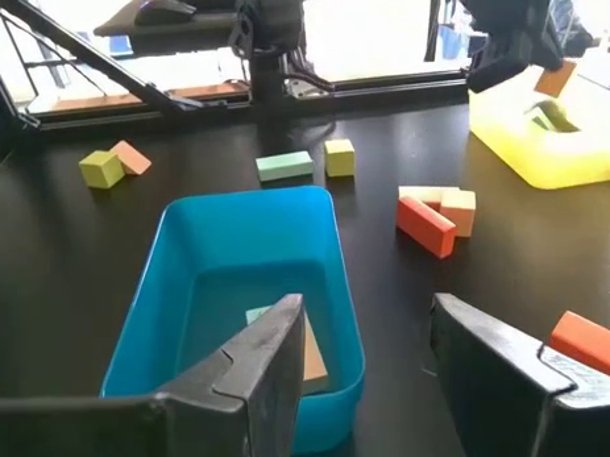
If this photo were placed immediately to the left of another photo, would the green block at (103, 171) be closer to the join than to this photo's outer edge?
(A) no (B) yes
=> A
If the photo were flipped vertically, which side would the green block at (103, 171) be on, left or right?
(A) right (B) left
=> B
